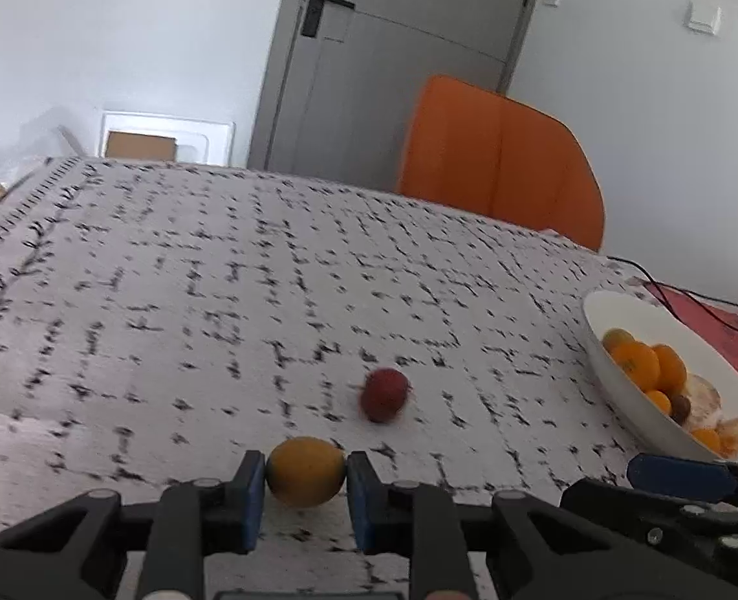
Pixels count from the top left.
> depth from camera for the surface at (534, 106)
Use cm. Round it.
Maybe 156 centimeters.
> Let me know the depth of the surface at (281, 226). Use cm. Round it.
It's roughly 37 centimeters from the lens.
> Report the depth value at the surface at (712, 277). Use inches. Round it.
The depth is 35 inches.
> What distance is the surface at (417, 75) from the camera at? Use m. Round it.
It's about 1.63 meters away.
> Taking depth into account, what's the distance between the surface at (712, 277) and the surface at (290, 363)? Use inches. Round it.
It's about 42 inches.
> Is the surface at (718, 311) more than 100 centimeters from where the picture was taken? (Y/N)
N
